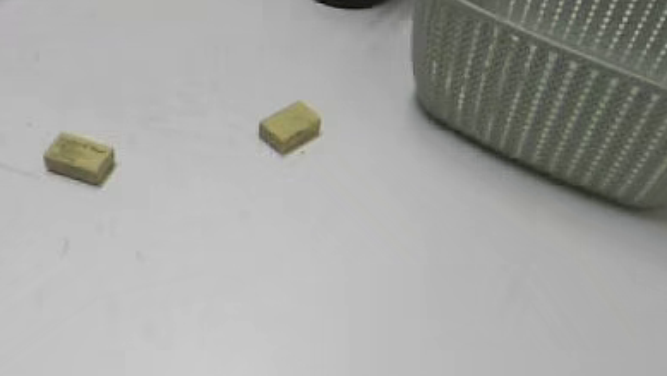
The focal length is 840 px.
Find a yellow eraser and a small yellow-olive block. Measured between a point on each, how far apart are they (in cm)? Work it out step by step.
Yellow eraser: pixel (288, 129), depth ≈ 49.2 cm
Small yellow-olive block: pixel (79, 158), depth ≈ 45.9 cm
Gap across the image ≈ 11.5 cm
Depth gap = 49.2 - 45.9 = 3.3 cm
Distance = sqrt(gap across the image^2 + depth gap^2) = sqrt(11.5^2 + 3.3^2) = 12.0 cm
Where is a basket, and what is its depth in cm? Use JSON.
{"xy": [609, 107], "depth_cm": 43.9}
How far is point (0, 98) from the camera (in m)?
0.497
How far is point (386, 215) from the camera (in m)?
0.471
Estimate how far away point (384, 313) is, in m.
0.428
